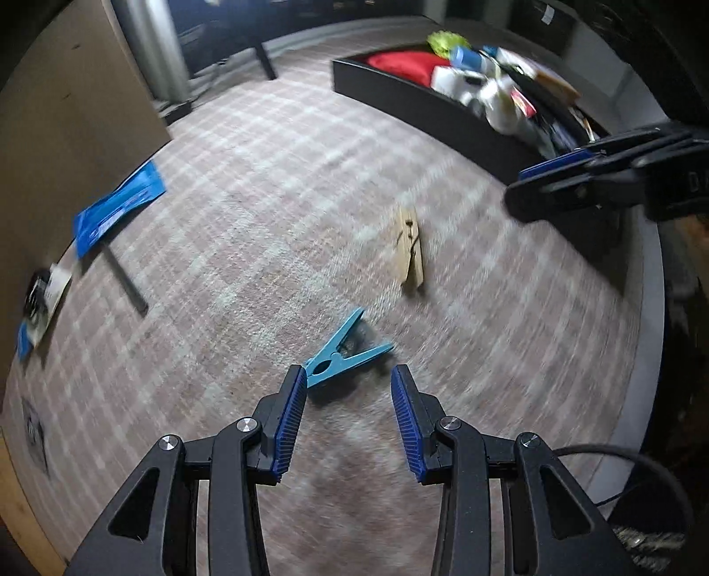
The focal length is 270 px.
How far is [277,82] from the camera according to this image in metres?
0.282

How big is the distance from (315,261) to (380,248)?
4.4cm

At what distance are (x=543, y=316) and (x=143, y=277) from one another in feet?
1.012

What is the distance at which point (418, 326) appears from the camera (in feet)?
0.528

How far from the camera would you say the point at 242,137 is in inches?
9.05

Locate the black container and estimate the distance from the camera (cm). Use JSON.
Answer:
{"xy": [421, 108], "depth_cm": 21.0}

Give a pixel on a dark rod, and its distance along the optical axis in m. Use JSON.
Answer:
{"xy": [124, 277], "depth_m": 0.173}

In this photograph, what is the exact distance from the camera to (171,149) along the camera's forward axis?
23.2 cm

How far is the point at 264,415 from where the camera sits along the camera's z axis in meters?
0.083

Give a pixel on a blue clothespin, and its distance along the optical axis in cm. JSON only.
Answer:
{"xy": [344, 354], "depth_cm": 15.4}

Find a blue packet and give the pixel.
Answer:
(118, 208)

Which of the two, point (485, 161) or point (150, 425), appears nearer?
point (150, 425)

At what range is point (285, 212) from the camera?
0.626 ft

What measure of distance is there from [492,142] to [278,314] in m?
0.222

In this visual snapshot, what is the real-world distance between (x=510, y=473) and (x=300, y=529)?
0.126 metres

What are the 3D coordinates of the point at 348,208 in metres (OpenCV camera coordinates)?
(-0.001, -0.066, 0.192)

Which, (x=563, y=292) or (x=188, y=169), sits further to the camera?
(x=188, y=169)

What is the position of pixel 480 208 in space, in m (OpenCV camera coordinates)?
(0.106, -0.073, 0.195)

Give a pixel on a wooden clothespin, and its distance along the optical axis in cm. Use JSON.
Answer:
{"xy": [410, 250], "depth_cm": 17.1}

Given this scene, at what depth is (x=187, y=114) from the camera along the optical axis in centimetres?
26.4

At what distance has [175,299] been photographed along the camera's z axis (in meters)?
0.166

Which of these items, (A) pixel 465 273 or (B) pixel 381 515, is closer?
(B) pixel 381 515
